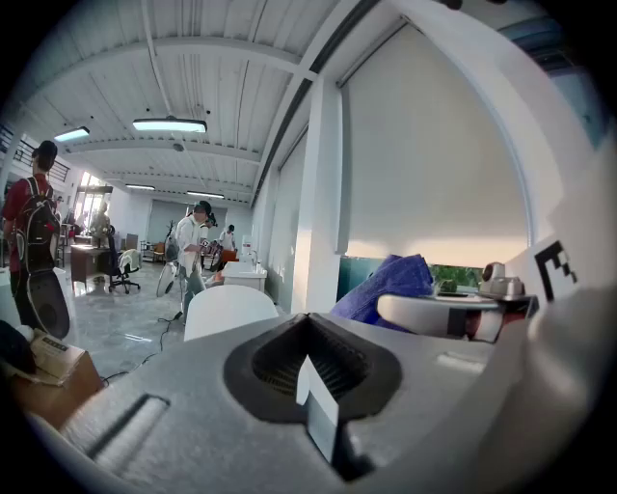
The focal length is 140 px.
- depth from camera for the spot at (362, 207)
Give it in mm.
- Roughly 655mm.
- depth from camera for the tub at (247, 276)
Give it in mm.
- Roughly 1515mm.
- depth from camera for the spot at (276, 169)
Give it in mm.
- Roughly 2355mm.
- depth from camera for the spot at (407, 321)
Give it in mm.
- Roughly 80mm.
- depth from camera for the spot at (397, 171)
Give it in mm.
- Roughly 496mm.
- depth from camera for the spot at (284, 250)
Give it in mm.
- Roughly 1655mm.
